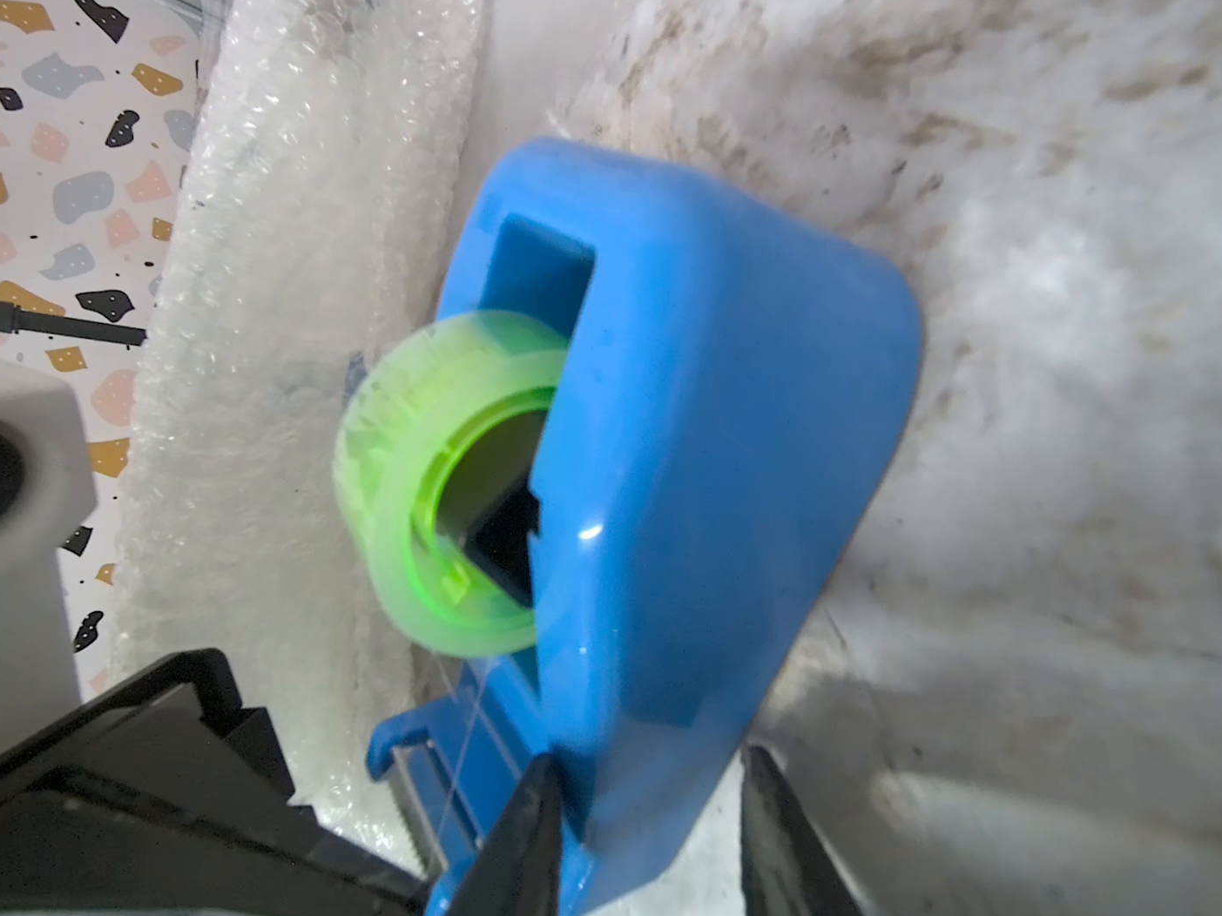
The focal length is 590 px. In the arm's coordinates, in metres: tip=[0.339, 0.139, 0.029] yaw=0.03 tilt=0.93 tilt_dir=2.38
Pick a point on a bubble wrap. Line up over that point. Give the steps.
Bubble wrap: pixel (312, 220)
Spot straight below the gripper: (655, 781)
Error right in the image ≈ -0.119 m
Error up in the image ≈ 0.125 m
Image right, in the arm's axes = (cos(yaw), sin(yaw)) = (cos(0.03), sin(0.03)) = (1.000, 0.030)
Image up, in the arm's axes = (-sin(yaw), cos(yaw)) = (-0.030, 1.000)
Move = error right · image right + error up · image up = -0.119 · (1.000, 0.030) + 0.125 · (-0.030, 1.000) = (-0.123, 0.121) m
Target = tip + move = (0.339, 0.139) + (-0.123, 0.121) = (0.216, 0.260) m
Distance to move = √((-0.123)² + 0.121²) = 0.173 m
Lined up already (within 0.02 m)? 0.173 ≥ 0.02, so no
